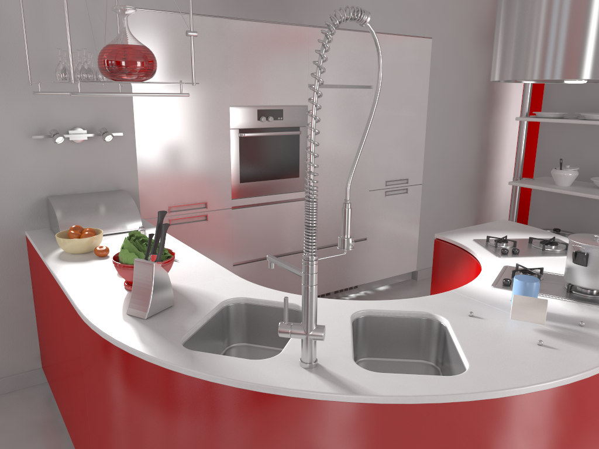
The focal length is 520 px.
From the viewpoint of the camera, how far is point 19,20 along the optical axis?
98.8 inches

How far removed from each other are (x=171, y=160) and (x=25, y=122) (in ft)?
2.60

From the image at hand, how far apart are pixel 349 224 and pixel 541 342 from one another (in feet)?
2.27

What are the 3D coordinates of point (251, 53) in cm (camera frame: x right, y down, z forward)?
(-30, -107, 324)

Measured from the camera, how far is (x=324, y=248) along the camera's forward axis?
154 inches

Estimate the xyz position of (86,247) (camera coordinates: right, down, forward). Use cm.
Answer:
(-95, 10, 232)

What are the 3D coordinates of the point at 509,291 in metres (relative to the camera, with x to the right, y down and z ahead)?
(0.79, 0.25, 1.95)

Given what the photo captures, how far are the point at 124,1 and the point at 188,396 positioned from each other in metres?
2.23

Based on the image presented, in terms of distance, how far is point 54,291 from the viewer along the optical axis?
2149 millimetres

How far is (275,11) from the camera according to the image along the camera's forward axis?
3277mm

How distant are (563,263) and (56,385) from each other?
2414mm

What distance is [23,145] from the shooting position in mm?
2632

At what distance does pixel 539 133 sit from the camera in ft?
14.8

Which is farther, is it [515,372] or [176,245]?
[176,245]

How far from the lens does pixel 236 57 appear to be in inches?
126

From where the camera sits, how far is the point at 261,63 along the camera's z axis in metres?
3.30

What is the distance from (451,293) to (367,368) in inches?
17.2

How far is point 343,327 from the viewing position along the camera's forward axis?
5.37ft

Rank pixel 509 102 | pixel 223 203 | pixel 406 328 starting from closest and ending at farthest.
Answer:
pixel 406 328
pixel 223 203
pixel 509 102

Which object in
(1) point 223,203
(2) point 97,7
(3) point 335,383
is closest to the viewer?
(3) point 335,383

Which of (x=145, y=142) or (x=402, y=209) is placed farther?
(x=402, y=209)

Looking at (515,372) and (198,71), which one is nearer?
(515,372)

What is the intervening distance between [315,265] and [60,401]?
177cm
